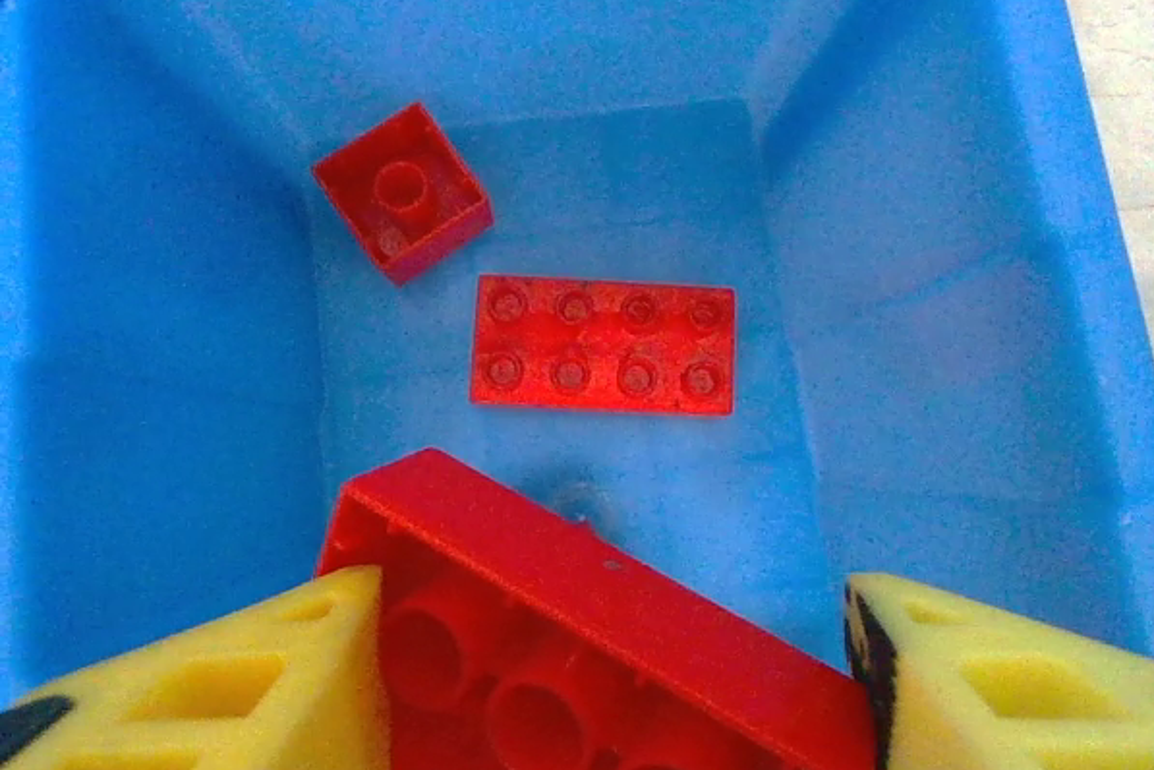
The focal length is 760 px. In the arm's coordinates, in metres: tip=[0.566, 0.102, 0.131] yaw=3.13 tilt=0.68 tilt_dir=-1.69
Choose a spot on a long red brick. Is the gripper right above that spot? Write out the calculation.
Long red brick: pixel (602, 656)
Spot straight below the gripper: (621, 616)
Gap right in the picture ≈ -0.003 m
Gap up in the picture ≈ -0.003 m
Picture right, in the arm's axes = (cos(yaw), sin(yaw)) = (cos(3.13), sin(3.13)) = (-1.000, 0.012)
Picture up, in the arm's axes = (-sin(yaw), cos(yaw)) = (-0.012, -1.000)
Move = gap right × picture right + gap up × picture up = -0.003 × (-1.000, 0.012) + (-0.003) × (-0.012, -1.000) = (0.003, 0.003) m
Goal = tip + move = (0.566, 0.102) + (0.003, 0.003) = (0.569, 0.105) m
Distance to move = √(0.003² + 0.003²) = 0.004 m
Lined up (within 0.02 m)? 0.004 < 0.02, so yes
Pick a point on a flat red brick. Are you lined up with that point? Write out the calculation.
Flat red brick: pixel (604, 345)
Spot straight below the gripper: (621, 616)
Gap right in the picture ≈ 0.004 m
Gap up in the picture ≈ 0.051 m
Picture right, in the arm's axes = (cos(yaw), sin(yaw)) = (cos(3.13), sin(3.13)) = (-1.000, 0.012)
Picture up, in the arm's axes = (-sin(yaw), cos(yaw)) = (-0.012, -1.000)
Move = gap right × picture right + gap up × picture up = 0.004 × (-1.000, 0.012) + 0.051 × (-0.012, -1.000) = (-0.005, -0.051) m
Goal = tip + move = (0.566, 0.102) + (-0.005, -0.051) = (0.561, 0.051) m
Distance to move = √((-0.005)² + (-0.051)²) = 0.051 m
Lined up (within 0.02 m)? 0.051 ≥ 0.02, so no
